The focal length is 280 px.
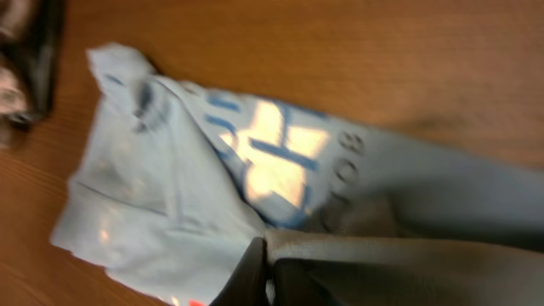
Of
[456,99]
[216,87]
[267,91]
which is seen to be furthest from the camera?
[216,87]

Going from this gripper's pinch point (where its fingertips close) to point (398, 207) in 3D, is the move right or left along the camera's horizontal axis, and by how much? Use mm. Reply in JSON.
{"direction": "right", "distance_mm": 74}

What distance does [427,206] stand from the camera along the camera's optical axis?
0.494ft

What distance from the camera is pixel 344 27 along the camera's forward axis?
182 millimetres

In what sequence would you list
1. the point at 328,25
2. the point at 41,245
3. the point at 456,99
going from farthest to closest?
1. the point at 41,245
2. the point at 328,25
3. the point at 456,99

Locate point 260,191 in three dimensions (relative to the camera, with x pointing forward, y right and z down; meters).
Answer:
(0.204, -0.007, 0.029)

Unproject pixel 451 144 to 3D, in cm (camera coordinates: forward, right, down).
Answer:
(15.2, 10.1, -0.4)

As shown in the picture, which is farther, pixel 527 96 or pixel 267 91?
pixel 267 91

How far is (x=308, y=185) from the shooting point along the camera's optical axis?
0.188 m

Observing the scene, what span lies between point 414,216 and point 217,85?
174 millimetres

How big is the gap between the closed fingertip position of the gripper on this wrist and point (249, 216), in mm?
105

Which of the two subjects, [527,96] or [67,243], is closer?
[527,96]

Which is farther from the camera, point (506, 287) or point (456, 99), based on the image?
point (456, 99)

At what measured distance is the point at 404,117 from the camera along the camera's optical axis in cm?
16.3

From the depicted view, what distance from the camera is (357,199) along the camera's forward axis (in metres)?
0.171

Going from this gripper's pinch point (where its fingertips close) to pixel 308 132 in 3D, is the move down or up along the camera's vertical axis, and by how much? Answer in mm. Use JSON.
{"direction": "up", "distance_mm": 48}

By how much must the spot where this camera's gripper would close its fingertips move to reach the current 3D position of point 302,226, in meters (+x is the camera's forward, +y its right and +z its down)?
(0.094, 0.023, 0.016)

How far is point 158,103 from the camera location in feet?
0.773

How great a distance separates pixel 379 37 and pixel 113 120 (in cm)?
25.9

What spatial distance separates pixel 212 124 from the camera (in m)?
0.222

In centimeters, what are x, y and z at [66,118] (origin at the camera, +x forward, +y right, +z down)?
(34.9, -25.9, -4.2)

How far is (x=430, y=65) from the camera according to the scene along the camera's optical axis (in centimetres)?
15.7

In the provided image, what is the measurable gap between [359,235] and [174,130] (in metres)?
0.169

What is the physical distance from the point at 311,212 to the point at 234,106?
0.317 feet

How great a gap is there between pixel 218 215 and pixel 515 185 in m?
0.179

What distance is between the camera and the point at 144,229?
23.4 centimetres

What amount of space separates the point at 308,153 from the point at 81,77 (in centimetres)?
31.0
